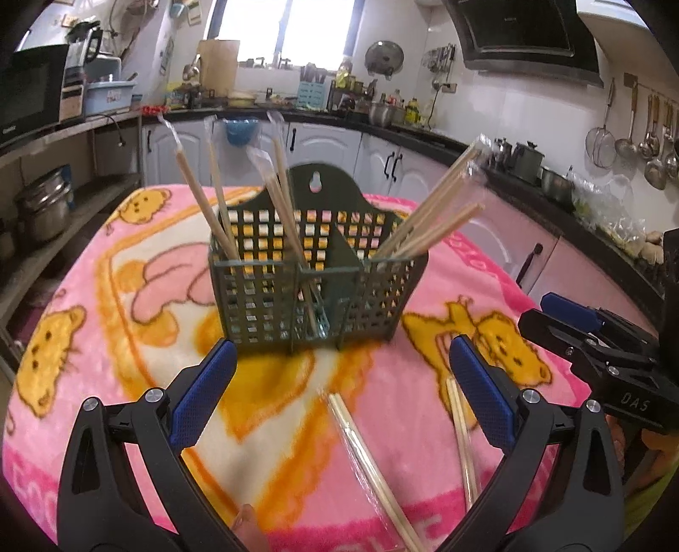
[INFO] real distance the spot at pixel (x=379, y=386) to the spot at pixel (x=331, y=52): 2.14 meters
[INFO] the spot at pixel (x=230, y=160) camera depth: 1.23 meters
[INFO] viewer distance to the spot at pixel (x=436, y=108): 1.45 meters
